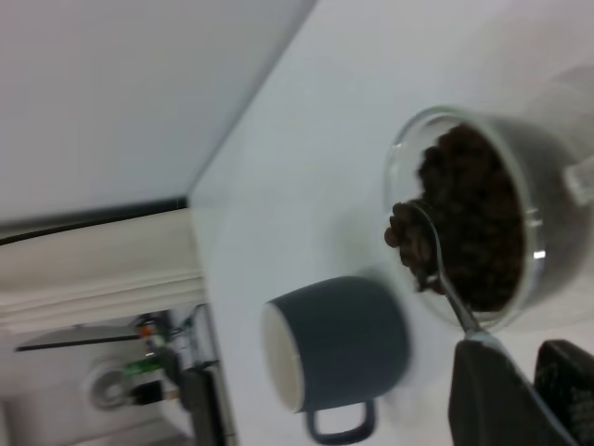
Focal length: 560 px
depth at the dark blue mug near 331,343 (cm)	37.8
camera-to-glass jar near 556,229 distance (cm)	18.9
